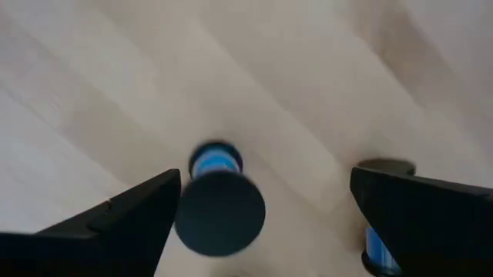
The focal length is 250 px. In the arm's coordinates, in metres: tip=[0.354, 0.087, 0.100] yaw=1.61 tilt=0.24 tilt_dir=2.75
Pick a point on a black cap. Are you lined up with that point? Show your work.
Black cap: pixel (220, 208)
Going straight down, the gripper lands at: (244, 140)
Offset right in the image ≈ -0.021 m
Offset up in the image ≈ -0.020 m
Image right, in the arm's axes = (cos(yaw), sin(yaw)) = (cos(1.61), sin(1.61)) = (-0.039, 0.999)
Image up, in the arm's axes = (-sin(yaw), cos(yaw)) = (-0.999, -0.039)
Move = offset right * image right + offset up * image up = -0.021 * (-0.039, 0.999) + (-0.020) * (-0.999, -0.039) = (0.021, -0.020) m
New position = tip + move = (0.354, 0.087) + (0.021, -0.020) = (0.375, 0.067) m
Distance to move = sqrt(0.021^2 + (-0.020)^2) = 0.029 m
Lined up (within 0.02 m)? 0.029 >= 0.02, so no
